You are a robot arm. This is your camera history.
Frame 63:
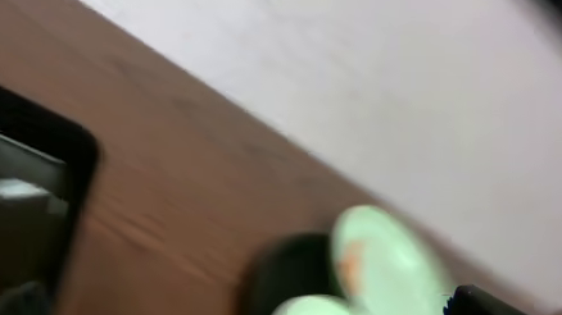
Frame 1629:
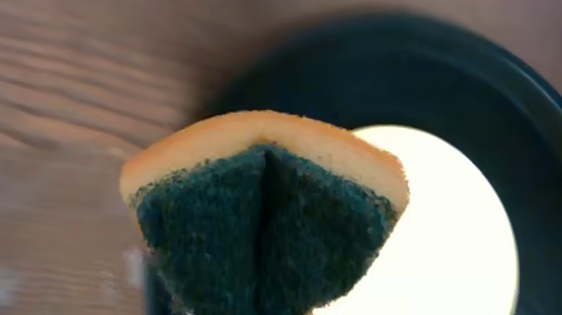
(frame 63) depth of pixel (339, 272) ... 17.0 inches
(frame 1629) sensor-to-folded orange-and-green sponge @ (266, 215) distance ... 2.7 inches
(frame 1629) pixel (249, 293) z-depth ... 2.7 inches
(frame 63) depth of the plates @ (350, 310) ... 15.5 inches
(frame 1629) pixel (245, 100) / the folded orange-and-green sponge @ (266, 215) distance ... 8.9 inches
